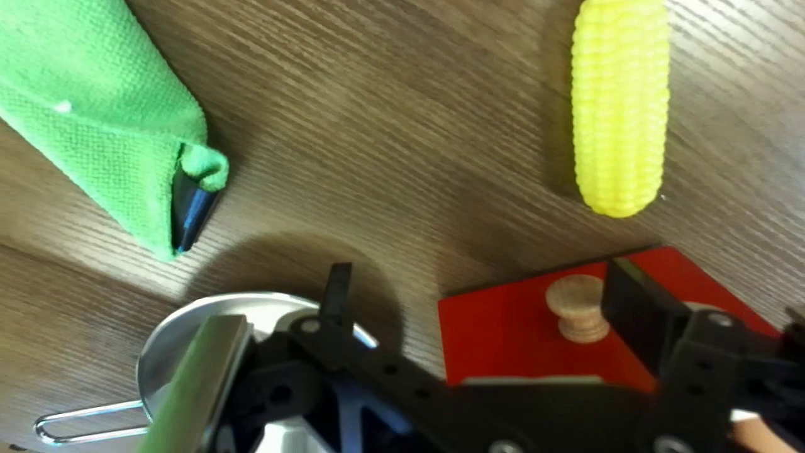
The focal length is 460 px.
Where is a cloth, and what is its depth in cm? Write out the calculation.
Pixel: (94, 126)
Opposite edges: (56, 166), (159, 53)
Size in the image = sqrt((159 - 56)^2 + (166 - 53)^2) = 153 px
True size ≈ 6.4 cm
Depth = focal length * true size / size in the image = 460 * 6.4 / 153 = 19.2 cm
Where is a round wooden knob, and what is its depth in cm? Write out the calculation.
Pixel: (575, 299)
Opposite edges: (571, 275), (582, 344)
Size in the image = sqrt((582 - 571)^2 + (344 - 275)^2) = 70 px
True size ≈ 3.0 cm
Depth = focal length * true size / size in the image = 460 * 3.0 / 70 = 19.7 cm
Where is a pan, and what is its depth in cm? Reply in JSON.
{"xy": [178, 333], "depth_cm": 23.4}
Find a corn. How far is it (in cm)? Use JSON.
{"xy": [619, 119], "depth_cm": 16.4}
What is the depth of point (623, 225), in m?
0.221
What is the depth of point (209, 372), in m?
0.097
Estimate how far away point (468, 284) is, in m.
0.240
